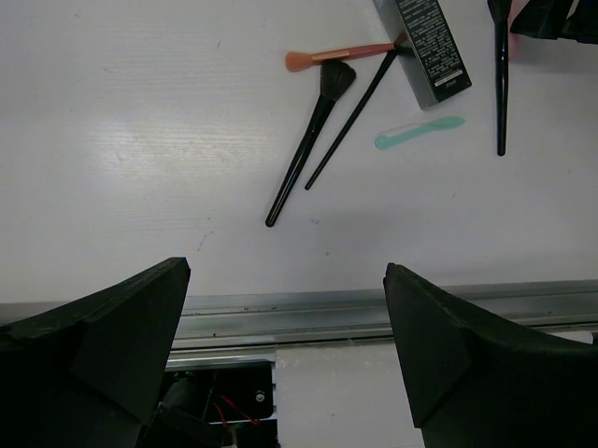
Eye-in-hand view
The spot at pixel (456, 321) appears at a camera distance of 0.085 m.
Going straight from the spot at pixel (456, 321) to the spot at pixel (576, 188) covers 0.465 m.
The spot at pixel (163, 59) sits 0.375 m from the camera.
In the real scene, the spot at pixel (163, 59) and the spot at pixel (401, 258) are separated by 0.338 m, point to point.
